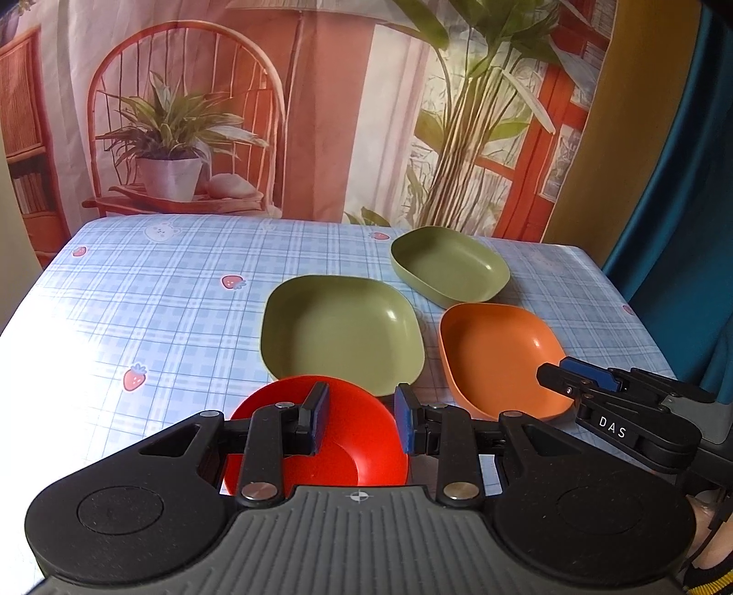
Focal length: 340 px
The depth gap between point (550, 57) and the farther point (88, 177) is 12.6 cm.
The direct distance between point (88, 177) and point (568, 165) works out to 87.5 cm.
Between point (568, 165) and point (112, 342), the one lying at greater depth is point (568, 165).
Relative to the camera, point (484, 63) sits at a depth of 38.3 cm.
